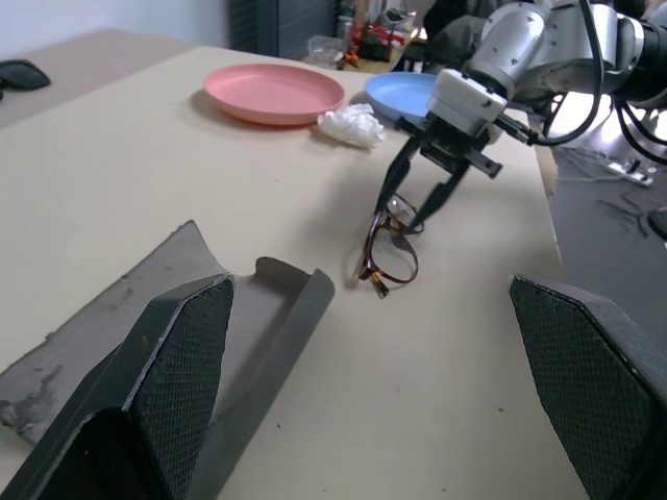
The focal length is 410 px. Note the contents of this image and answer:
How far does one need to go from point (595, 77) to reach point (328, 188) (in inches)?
9.36

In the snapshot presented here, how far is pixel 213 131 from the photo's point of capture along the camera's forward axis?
483mm

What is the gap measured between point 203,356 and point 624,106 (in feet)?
1.47

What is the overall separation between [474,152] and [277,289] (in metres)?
0.18

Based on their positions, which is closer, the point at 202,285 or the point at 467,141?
the point at 202,285

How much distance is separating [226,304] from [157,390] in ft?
0.12

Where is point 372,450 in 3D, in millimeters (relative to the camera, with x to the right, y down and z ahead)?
(20, 102, 209)

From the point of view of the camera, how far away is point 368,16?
148.7cm

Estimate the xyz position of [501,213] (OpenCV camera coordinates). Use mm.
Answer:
(166, -38, 401)

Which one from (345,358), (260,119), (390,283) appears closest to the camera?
(345,358)

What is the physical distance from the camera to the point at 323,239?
1.119 ft

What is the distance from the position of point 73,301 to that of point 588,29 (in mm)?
411

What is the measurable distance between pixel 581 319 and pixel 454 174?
27.4cm

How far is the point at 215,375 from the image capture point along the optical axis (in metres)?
0.09

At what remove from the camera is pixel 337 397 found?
0.756ft

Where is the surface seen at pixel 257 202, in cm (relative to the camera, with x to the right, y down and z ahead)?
(-6.8, -4.5, 37.4)

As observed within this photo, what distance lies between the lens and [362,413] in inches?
8.85

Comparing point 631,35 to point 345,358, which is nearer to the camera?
point 345,358

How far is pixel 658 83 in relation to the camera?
13.27 inches

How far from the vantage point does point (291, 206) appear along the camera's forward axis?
375mm

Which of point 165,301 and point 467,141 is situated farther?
point 467,141

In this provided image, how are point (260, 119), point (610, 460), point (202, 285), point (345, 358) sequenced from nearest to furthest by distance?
point (610, 460), point (202, 285), point (345, 358), point (260, 119)

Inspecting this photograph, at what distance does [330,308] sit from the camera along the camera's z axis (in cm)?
28.1
